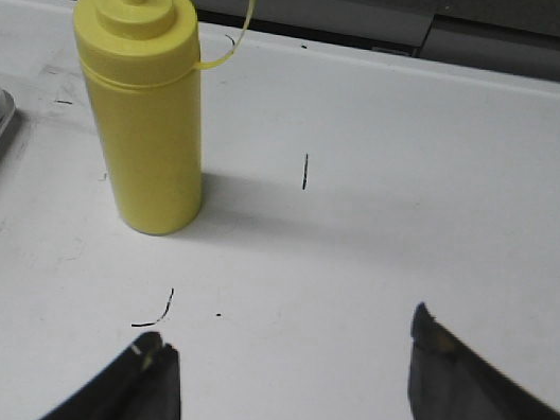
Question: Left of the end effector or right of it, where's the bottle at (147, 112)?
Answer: Left

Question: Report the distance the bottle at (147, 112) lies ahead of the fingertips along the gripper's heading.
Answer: Approx. 18.1 cm

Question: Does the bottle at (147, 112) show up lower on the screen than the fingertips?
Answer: No

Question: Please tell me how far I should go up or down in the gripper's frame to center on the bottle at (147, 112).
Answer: Up by 2.8 cm

